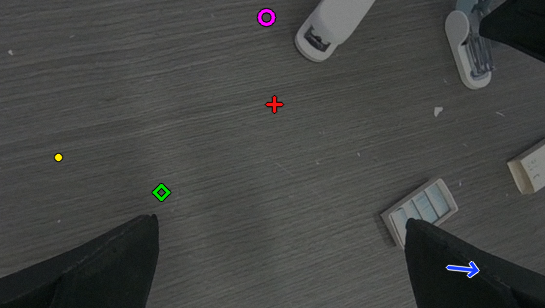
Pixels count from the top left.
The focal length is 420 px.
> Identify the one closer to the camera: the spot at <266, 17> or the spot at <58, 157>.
the spot at <58, 157>
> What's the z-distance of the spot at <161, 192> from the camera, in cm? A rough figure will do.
28cm
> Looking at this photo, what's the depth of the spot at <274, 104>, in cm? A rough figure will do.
30cm
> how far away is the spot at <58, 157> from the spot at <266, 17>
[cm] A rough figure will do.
17cm
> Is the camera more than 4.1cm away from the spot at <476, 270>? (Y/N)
Y
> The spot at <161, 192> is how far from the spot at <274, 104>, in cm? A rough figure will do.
10cm
